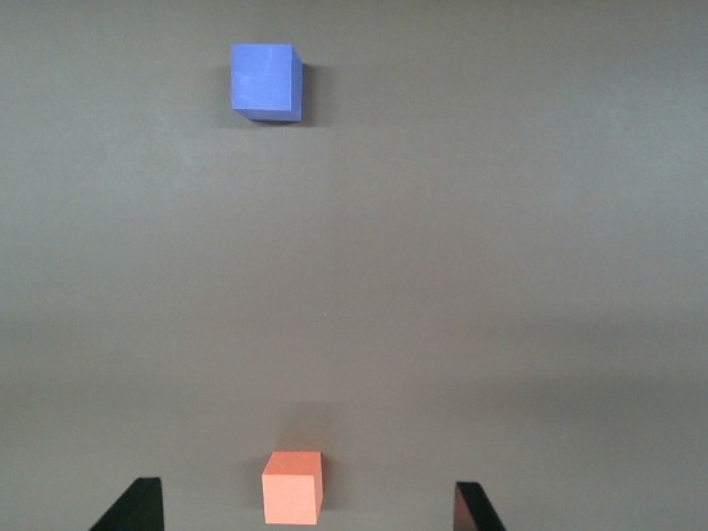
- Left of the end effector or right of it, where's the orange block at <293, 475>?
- Left
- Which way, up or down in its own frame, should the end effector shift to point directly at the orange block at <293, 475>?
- Down
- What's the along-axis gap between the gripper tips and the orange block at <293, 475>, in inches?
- 15.2 inches
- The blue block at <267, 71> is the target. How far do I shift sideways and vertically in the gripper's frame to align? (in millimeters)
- Left: 61 millimeters and up: 252 millimeters
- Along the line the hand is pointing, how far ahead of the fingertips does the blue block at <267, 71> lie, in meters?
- 0.344 meters
